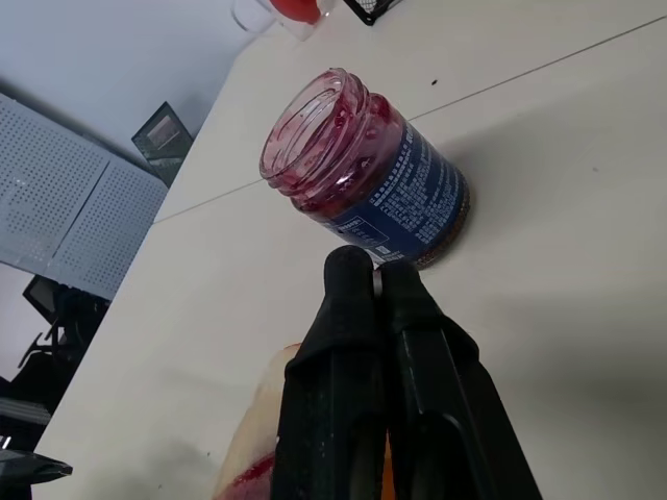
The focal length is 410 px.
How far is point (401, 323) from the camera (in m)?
0.071
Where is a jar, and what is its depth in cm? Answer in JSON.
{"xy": [352, 166], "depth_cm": 14.7}
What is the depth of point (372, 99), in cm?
15.3
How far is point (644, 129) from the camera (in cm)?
14.0
